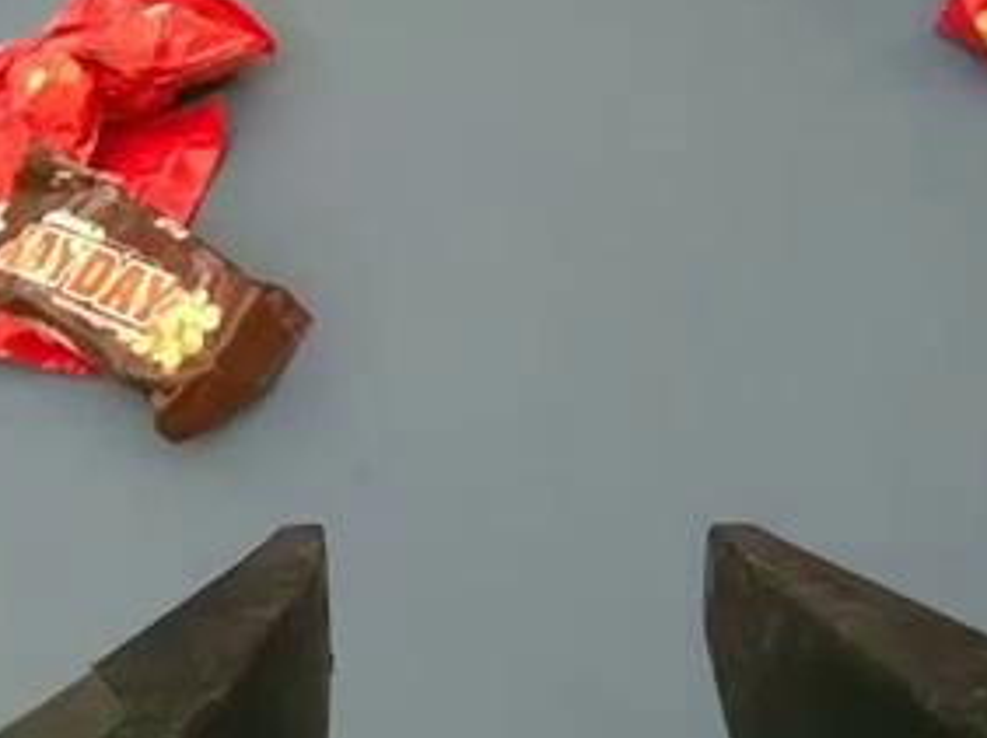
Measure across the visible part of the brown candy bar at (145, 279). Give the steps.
True size ≈ 3.4 cm
Edges: (92, 357), (181, 227)
Apparent size = √((181 - 92)² + (357 - 227)²) = 158 px
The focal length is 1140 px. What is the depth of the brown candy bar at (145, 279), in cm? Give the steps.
Distance = focal length × true size / apparent size = 1140 × 3.4 / 158 = 24.5 cm
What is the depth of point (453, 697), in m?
0.192
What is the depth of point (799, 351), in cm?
21.1
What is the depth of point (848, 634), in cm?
7.9
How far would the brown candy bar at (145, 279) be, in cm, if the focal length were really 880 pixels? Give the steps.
Distance = focal length × true size / apparent size = 880 × 3.4 / 158 = 18.9 cm
